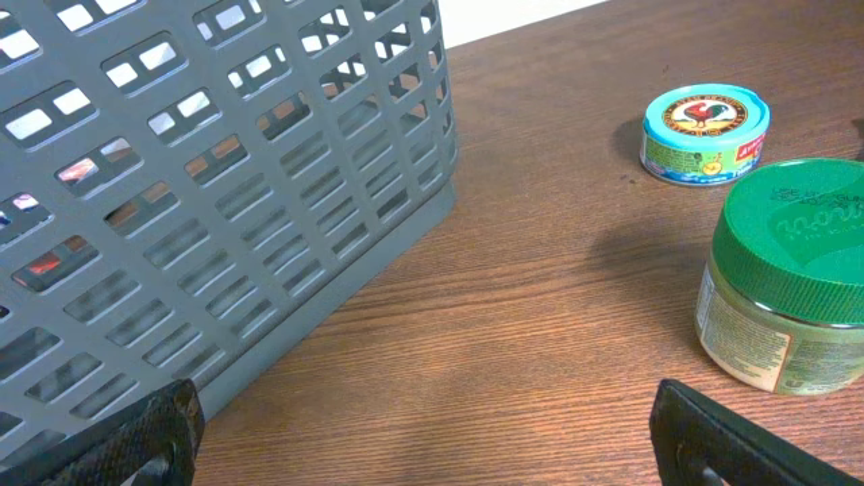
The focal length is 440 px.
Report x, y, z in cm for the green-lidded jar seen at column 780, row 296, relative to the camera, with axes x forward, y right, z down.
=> [15.6, 12.7, 2.0]
